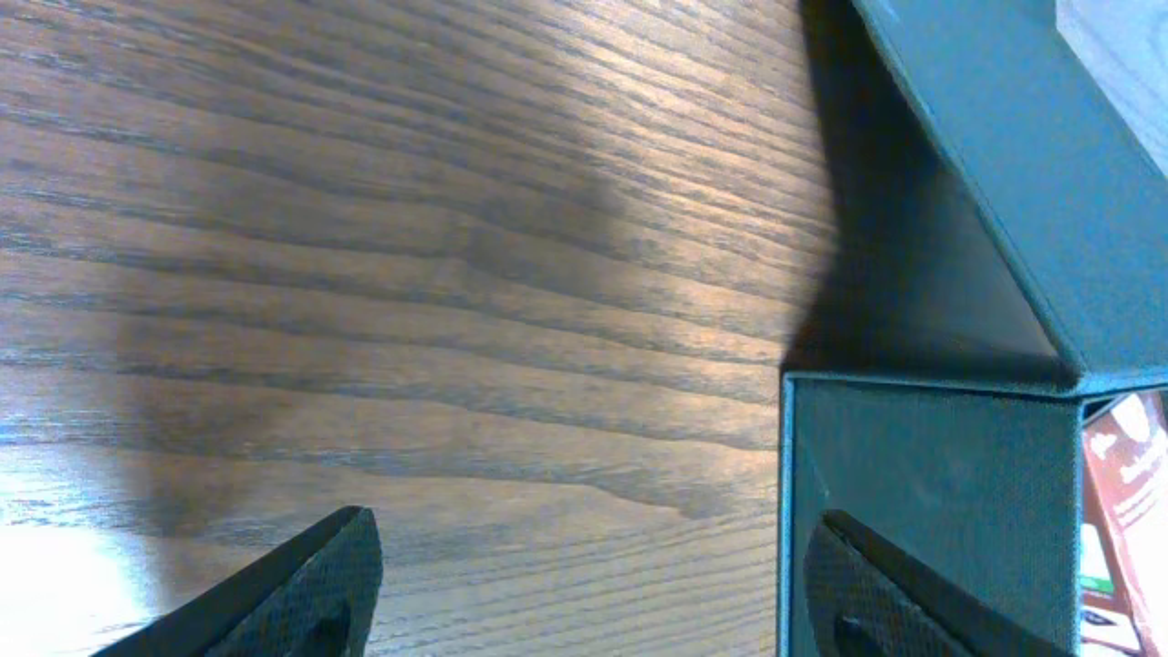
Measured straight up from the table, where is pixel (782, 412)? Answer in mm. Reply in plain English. It's 0 mm up.
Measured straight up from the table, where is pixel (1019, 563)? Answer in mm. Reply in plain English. Its height is 70 mm.
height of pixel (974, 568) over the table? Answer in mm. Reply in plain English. It's 60 mm up.
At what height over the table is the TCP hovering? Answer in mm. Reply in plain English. The tips are 53 mm up.
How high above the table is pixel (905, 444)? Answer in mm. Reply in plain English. Its height is 42 mm.
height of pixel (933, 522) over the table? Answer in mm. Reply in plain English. Its height is 50 mm.
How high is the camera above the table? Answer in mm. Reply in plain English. It's 135 mm up.
